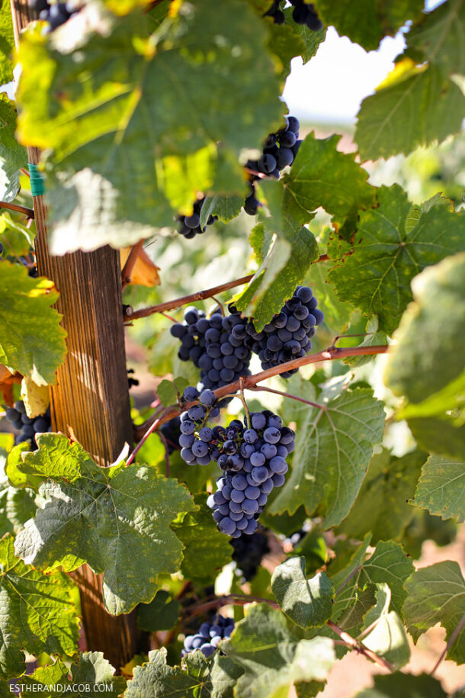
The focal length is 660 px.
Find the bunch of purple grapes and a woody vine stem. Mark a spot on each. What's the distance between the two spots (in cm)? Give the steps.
Bunch of purple grapes: pixel (249, 471), depth ~ 53.0 cm
Woody vine stem: pixel (251, 385), depth ~ 52.1 cm
Gap across the image ~ 6.9 cm
Depth gap = 53.0 - 52.1 = 0.9 cm
Distance = sqrt(gap across the image**2 + depth gap**2) = sqrt(6.9**2 + 0.9**2) = 7.0 cm
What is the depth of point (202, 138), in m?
0.38
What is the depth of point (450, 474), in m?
0.58
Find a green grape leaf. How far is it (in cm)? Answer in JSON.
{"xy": [102, 520], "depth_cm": 53.0}
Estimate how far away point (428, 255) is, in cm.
48.9
